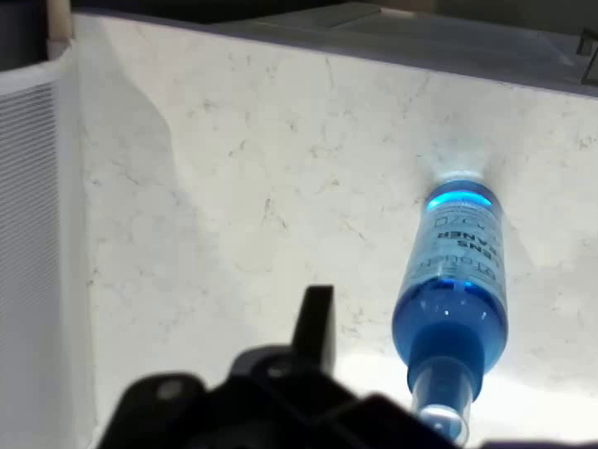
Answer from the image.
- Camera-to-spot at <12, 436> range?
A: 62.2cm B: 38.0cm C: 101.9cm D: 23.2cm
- B
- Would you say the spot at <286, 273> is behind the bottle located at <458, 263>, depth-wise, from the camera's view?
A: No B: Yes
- B
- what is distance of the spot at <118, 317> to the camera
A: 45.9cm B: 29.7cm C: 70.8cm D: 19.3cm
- A
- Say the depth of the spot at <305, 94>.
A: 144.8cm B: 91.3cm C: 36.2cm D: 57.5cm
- C
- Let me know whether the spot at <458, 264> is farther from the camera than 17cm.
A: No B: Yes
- B
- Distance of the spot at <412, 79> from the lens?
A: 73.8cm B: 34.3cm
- B
